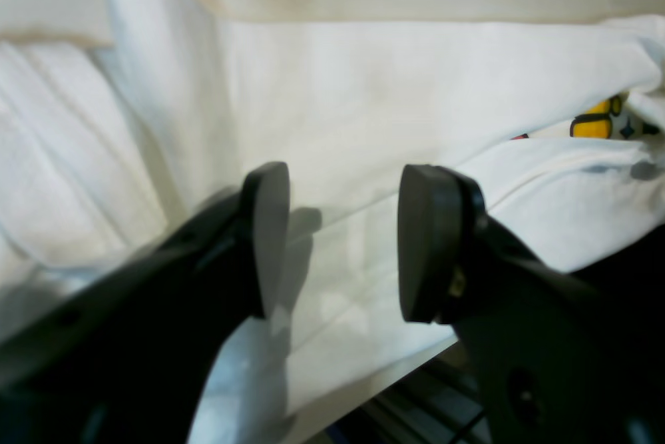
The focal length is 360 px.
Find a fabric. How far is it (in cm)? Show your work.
Position in the image: (351, 99)
Endpoints: (316, 399), (341, 23)
Size in the image = sqrt((341 - 316)**2 + (399 - 23)**2) = 377 px
Real size ~ 18.8 cm
Depth = focal length * real size / size in the image = 360 * 18.8 / 377 = 18.0 cm
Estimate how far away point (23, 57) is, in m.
0.12
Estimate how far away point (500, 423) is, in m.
0.08
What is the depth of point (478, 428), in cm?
25.2
